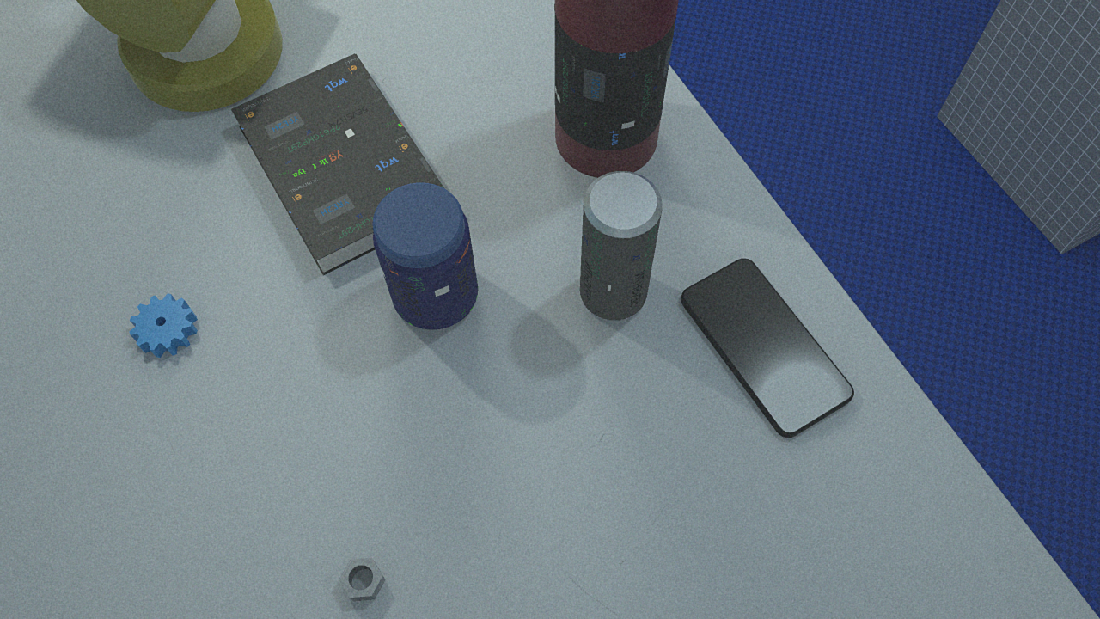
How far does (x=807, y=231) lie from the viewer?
1.861 meters

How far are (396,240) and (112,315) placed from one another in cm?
26.4

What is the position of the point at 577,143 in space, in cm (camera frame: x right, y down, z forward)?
(2.2, -13.4, 80.6)

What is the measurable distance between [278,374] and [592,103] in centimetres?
31.5

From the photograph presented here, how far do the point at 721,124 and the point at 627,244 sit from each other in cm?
137.4

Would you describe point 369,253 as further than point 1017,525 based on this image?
Yes

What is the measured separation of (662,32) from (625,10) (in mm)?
47

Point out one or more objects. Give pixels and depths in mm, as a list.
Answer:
- nut (353, 570): 683 mm
- jar (425, 255): 676 mm

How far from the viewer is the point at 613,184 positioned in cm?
67.4

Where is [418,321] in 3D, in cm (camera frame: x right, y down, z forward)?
(-10.0, 0.9, 75.7)

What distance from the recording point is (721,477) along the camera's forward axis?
720 mm

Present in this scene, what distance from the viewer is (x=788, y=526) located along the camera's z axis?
2.310 feet

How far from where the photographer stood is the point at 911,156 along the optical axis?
1934 millimetres

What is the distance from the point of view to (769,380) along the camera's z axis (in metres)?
0.745

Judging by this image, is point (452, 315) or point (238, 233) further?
point (238, 233)

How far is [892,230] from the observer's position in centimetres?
186.0

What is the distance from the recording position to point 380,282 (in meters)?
0.794
